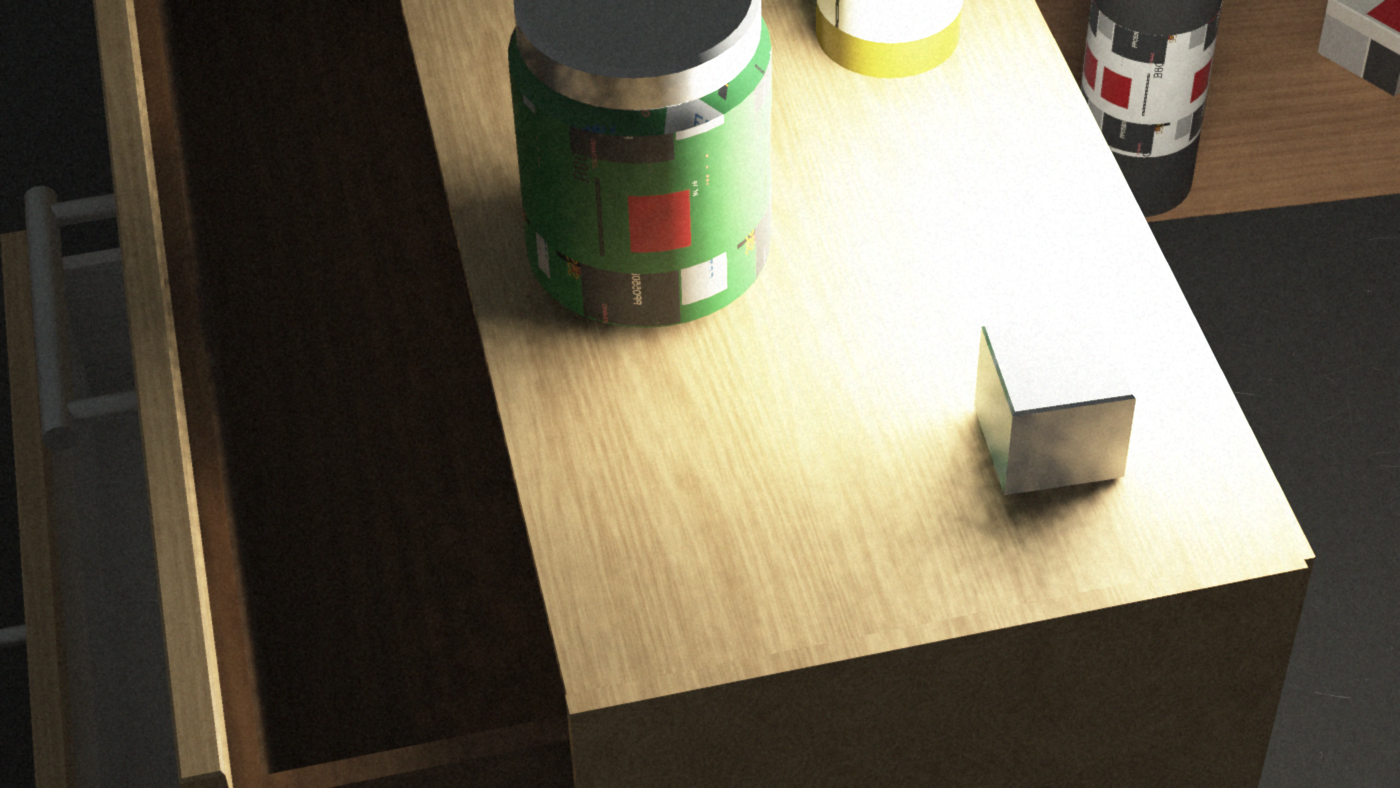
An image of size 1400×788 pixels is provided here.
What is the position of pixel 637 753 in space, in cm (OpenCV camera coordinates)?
(-1.7, 9.5, 68.1)

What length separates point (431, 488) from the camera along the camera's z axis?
85.4 centimetres

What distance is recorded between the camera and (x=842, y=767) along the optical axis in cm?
70.8

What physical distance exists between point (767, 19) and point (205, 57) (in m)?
0.268

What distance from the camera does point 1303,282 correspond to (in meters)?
1.231

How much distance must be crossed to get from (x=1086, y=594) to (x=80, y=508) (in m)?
0.510

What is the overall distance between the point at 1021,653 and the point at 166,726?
1.590ft

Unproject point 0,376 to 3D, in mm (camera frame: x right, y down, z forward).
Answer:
(-329, -8, 1207)

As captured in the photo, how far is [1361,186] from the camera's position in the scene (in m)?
1.274

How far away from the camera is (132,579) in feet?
3.642

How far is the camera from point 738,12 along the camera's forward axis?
69.5 cm

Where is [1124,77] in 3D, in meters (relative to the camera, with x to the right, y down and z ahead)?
(0.199, -0.148, 1.202)

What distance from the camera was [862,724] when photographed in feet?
2.280

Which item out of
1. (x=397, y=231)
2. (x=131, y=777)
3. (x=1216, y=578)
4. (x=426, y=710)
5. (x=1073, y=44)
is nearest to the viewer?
(x=1216, y=578)

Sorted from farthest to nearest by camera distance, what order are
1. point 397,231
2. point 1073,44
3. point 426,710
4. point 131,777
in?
point 1073,44
point 131,777
point 397,231
point 426,710

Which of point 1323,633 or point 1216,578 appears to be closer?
point 1216,578

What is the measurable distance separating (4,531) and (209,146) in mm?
262

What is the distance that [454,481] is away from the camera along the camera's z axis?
85.6 cm

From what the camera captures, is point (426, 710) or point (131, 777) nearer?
point (426, 710)

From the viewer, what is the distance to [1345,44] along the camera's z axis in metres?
1.324

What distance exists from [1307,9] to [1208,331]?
250 millimetres

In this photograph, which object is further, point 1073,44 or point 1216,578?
point 1073,44

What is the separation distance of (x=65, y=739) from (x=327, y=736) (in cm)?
19.0
